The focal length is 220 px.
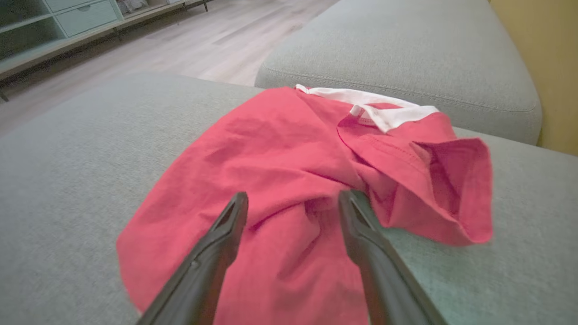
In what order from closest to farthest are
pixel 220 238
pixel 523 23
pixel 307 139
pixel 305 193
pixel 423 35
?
1. pixel 220 238
2. pixel 305 193
3. pixel 307 139
4. pixel 423 35
5. pixel 523 23

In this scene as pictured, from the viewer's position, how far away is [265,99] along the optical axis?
163 mm

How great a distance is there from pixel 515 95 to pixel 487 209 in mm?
376

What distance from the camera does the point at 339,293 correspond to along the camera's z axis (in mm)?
110

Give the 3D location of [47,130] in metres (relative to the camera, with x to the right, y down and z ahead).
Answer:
(-0.333, -0.069, 0.291)

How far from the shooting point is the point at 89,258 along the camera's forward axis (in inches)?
6.21

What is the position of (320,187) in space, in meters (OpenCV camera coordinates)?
(0.017, 0.004, 0.121)

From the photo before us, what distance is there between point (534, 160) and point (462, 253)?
15.8cm

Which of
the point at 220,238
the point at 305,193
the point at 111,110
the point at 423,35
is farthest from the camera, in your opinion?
the point at 423,35

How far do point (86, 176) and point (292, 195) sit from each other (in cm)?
22.5

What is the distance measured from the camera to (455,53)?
0.406m

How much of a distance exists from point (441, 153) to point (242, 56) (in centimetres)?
149.8

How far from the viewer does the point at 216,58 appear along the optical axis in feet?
4.592

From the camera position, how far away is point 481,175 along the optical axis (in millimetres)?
130

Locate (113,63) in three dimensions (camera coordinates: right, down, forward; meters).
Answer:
(-1.208, -0.803, 1.482)

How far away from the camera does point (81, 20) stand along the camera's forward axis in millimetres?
1433

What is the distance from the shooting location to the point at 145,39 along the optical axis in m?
1.806

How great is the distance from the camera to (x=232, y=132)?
5.87 inches

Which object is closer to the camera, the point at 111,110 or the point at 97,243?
the point at 97,243

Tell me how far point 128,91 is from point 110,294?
0.343 metres

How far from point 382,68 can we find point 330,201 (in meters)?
0.381

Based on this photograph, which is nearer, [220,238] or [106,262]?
[220,238]
